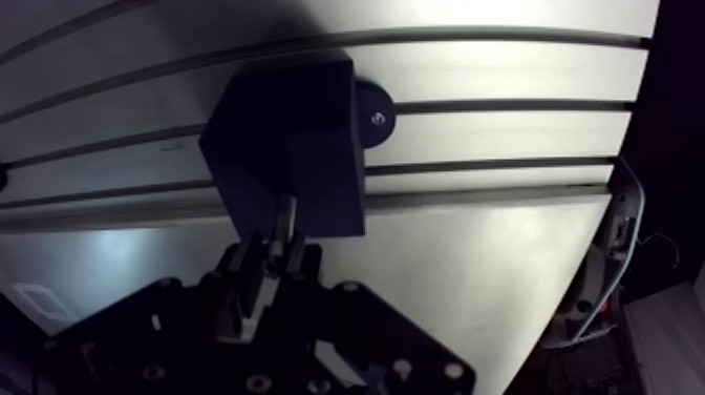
* **closest to lens, pixel column 83, row 282 or pixel column 296, row 65:** pixel column 296, row 65
* **3D dist pixel column 582, row 138 to pixel column 414, row 161 (centimeters):** 12.7
* **pixel column 414, row 161 depth (from camera) (centimeters):** 27.6
* **closer to viewer pixel column 582, row 138 vs pixel column 606, row 235:** pixel column 582, row 138
* **line length pixel column 296, row 65 to pixel column 624, row 209 (centimeters):** 28.7
* **Distance (pixel column 83, row 282, pixel column 431, row 178) (centimeters):** 41.3
